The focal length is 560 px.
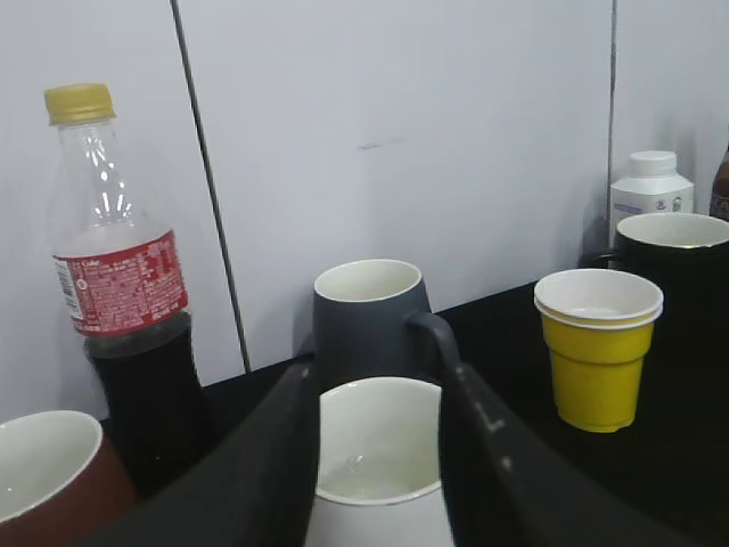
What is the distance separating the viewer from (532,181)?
1.794 feet

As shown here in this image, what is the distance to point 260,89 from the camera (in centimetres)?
41.4

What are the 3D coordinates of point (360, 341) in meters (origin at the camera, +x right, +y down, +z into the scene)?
(-0.003, 0.058, 0.375)

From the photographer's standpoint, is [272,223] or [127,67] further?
[272,223]

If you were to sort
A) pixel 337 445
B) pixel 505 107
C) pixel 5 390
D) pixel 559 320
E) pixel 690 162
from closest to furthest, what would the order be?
1. pixel 337 445
2. pixel 559 320
3. pixel 5 390
4. pixel 505 107
5. pixel 690 162

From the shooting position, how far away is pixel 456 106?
49.0 cm

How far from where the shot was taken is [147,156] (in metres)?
0.39

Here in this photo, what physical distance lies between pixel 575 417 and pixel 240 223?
271 millimetres

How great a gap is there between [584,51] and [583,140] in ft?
0.28

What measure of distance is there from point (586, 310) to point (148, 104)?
329mm

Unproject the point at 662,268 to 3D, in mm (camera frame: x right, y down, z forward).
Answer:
(215, 10, 408)

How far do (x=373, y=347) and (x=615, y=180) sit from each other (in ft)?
1.21

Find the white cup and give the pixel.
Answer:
[376, 456]

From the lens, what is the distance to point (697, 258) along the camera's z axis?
0.40 meters

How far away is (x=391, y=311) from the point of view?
37.2 centimetres

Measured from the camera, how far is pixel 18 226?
368 millimetres

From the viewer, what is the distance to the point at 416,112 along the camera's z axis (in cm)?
47.5

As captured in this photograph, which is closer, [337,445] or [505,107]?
[337,445]
